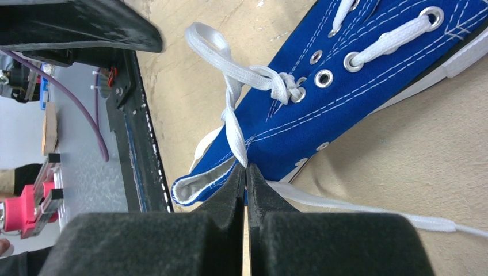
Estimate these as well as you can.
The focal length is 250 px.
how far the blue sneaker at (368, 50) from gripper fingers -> 8.8 centimetres.
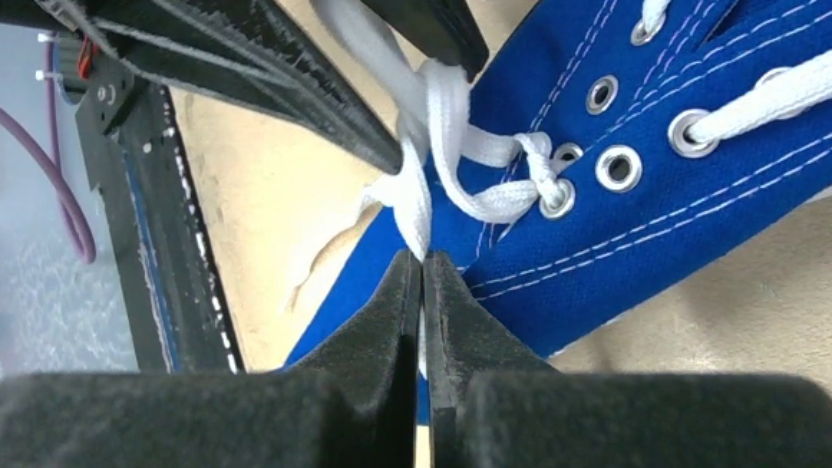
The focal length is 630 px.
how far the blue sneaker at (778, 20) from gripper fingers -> 8.8 centimetres.
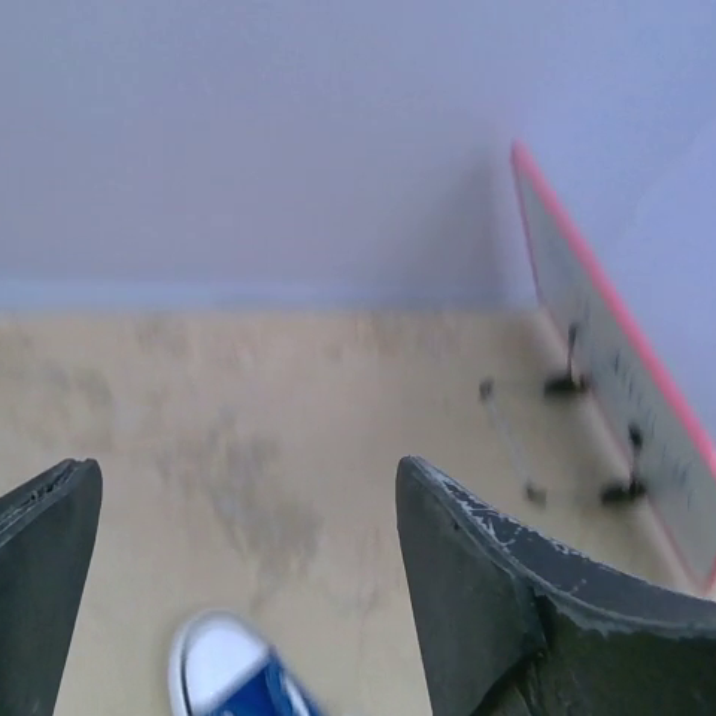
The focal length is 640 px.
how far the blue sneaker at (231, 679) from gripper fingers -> 36.5 centimetres.
